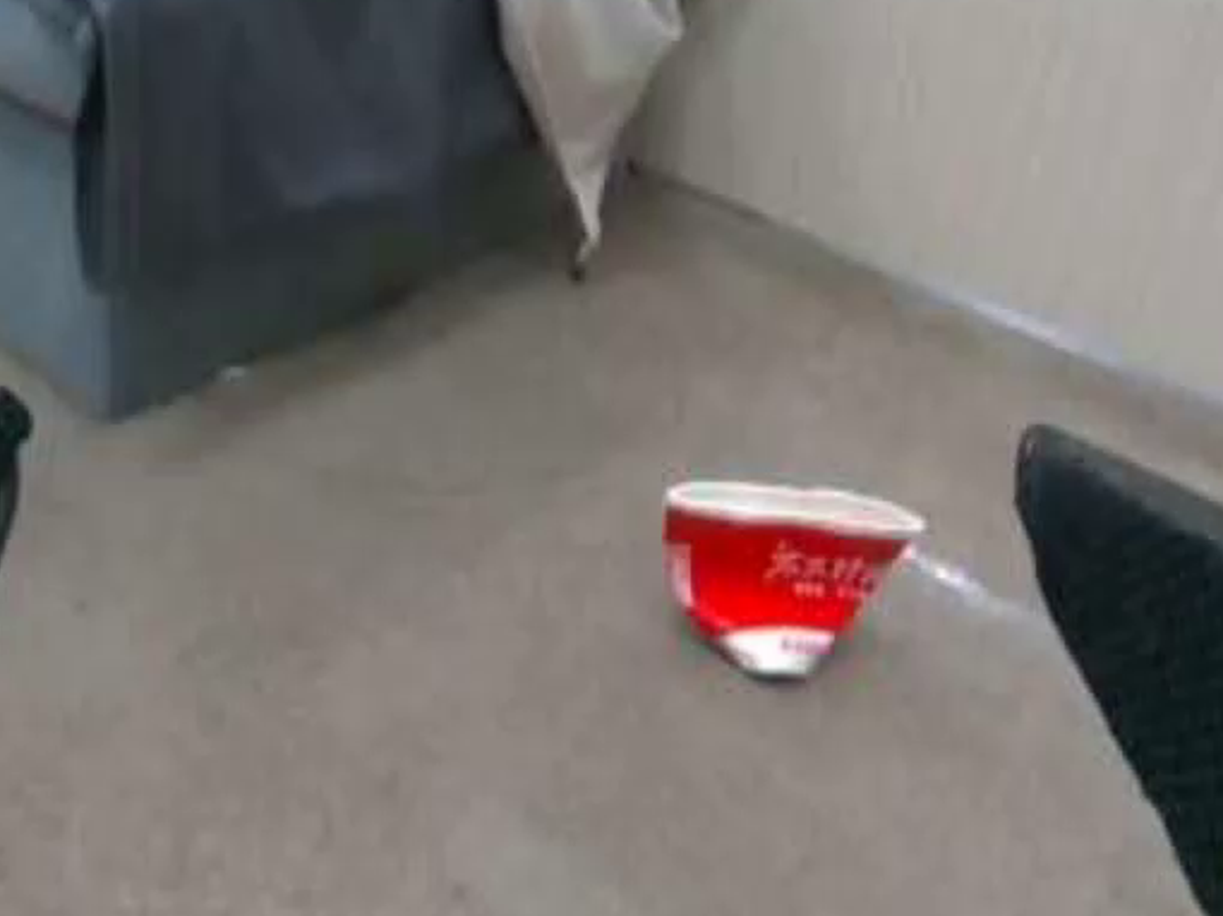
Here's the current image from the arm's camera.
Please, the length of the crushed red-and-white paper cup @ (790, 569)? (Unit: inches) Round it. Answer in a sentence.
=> The true length of the crushed red-and-white paper cup @ (790, 569), not its pixel size, is 5 inches.
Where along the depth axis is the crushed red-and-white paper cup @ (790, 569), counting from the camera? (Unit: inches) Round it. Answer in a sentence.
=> From the viewpoint of this photo, the crushed red-and-white paper cup @ (790, 569) is 28 inches away.
